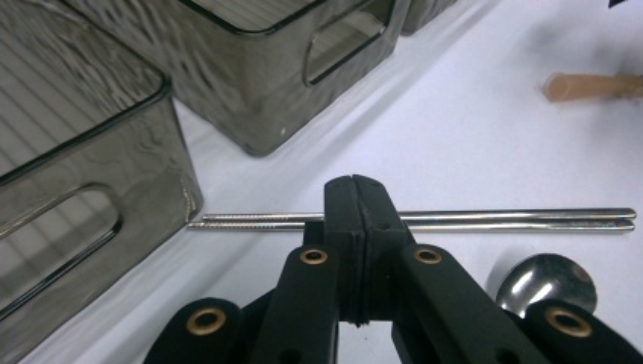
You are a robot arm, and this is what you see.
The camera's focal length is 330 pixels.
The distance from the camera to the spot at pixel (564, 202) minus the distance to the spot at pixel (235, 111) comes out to 0.033 metres.
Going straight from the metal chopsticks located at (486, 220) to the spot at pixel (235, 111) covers 0.146 metres.
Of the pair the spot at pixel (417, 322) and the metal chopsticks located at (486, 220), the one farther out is the metal chopsticks located at (486, 220).
